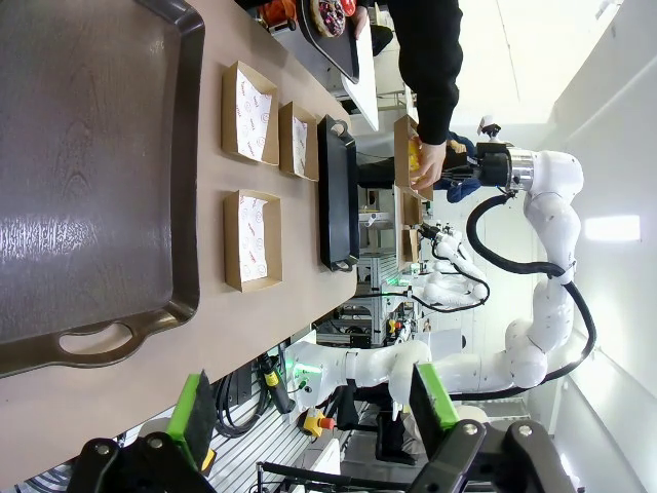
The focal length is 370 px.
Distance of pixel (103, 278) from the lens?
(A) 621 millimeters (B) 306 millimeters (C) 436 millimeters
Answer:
B
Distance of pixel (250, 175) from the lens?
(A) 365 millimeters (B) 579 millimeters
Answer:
B
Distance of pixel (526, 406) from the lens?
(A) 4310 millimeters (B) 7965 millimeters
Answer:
A
